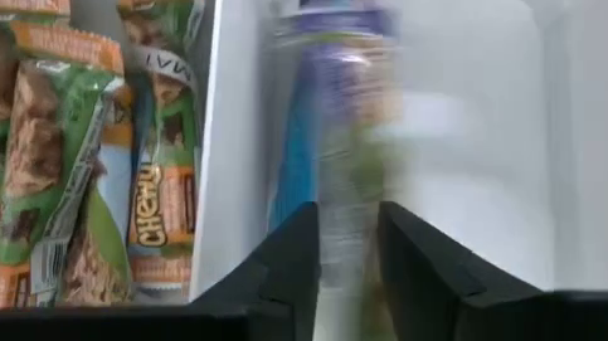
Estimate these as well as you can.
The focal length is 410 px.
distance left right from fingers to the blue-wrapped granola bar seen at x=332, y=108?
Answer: left 4 millimeters
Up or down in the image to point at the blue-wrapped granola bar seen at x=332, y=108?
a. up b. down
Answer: a.
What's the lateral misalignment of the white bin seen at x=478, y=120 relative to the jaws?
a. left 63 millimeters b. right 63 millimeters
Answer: b.
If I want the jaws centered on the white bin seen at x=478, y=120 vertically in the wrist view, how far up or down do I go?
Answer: up 5 millimeters
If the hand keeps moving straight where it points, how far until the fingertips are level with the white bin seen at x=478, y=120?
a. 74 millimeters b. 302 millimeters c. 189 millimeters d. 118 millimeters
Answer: a.
